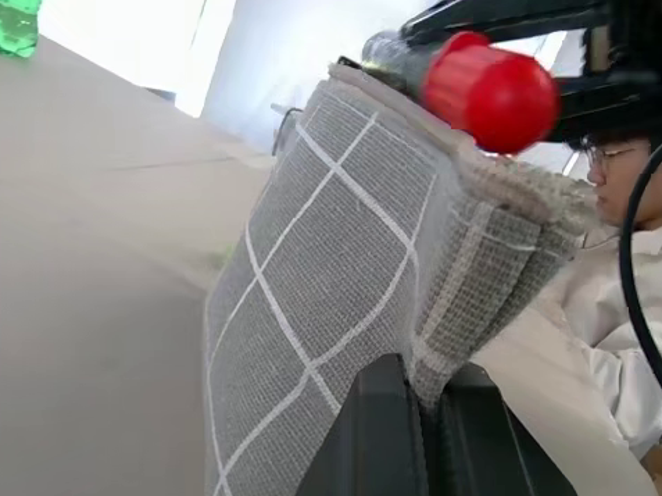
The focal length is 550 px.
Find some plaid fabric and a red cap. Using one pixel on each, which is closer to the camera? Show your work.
Plaid fabric: at (394, 238), depth ≈ 12.0 cm
Red cap: at (493, 93), depth ≈ 9.1 cm
Compare the depths: 9.1 < 12.0
Answer: red cap
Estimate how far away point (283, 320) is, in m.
0.151
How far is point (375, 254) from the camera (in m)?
0.125
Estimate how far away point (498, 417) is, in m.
0.069
